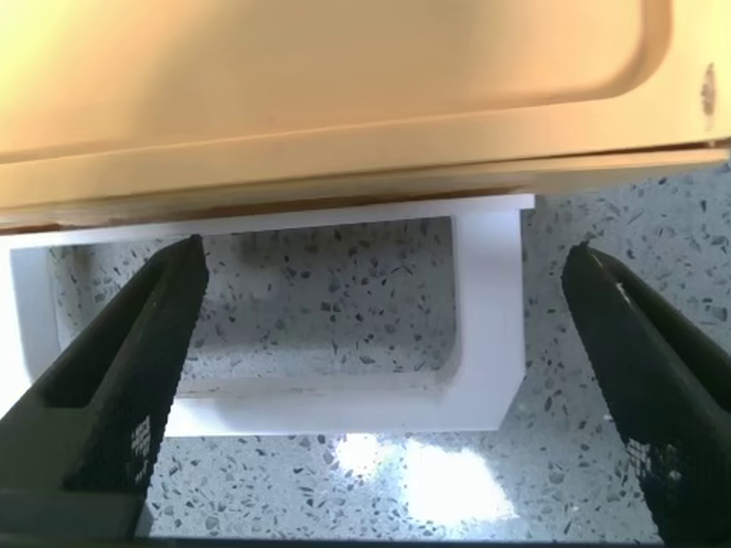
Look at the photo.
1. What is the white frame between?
the two black gripper fingers
2. Does pixel [284, 159] appear deeper in the image than pixel [495, 388]?
nope
3. Depth to the point @ [274, 76], please. [cm]
8.4 cm
4. Under 6.1 cm from the camera, pixel [44, 221]?
nope
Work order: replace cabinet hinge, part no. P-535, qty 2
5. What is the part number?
P-535
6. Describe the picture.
A close-up shows black gripper fingers on either side of a white frame, with a tan panel along the top and a speckled grey surface behind.
7. Along the viewing direction, how far away is the point @ [482, 350] (cm)?
11.6 cm
